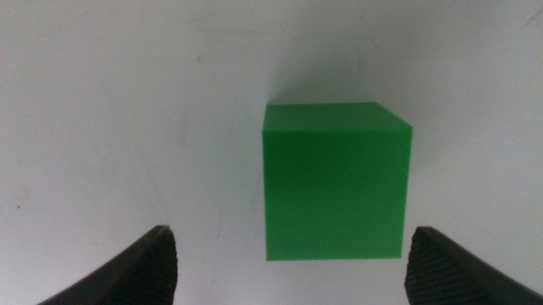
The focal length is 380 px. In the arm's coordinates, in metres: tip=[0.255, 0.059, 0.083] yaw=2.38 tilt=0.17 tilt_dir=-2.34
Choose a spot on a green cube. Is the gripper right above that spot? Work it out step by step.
Green cube: pixel (334, 181)
Going straight down, the gripper lands at: (287, 234)
Gap right in the picture ≈ 0.015 m
Gap up in the picture ≈ 0.020 m
Picture right, in the arm's axes = (cos(yaw), sin(yaw)) = (cos(2.38), sin(2.38)) = (-0.724, 0.690)
Picture up, in the arm's axes = (-sin(yaw), cos(yaw)) = (-0.690, -0.724)
Move = gap right × picture right + gap up × picture up = 0.015 × (-0.724, 0.690) + 0.020 × (-0.690, -0.724) = (-0.025, -0.004) m
Goal = tip + move = (0.255, 0.059) + (-0.025, -0.004) = (0.230, 0.055) m
Length of the move = √((-0.025)² + (-0.004)²) = 0.025 m
Lined up (within 0.02 m)? 0.025 ≥ 0.02, so no
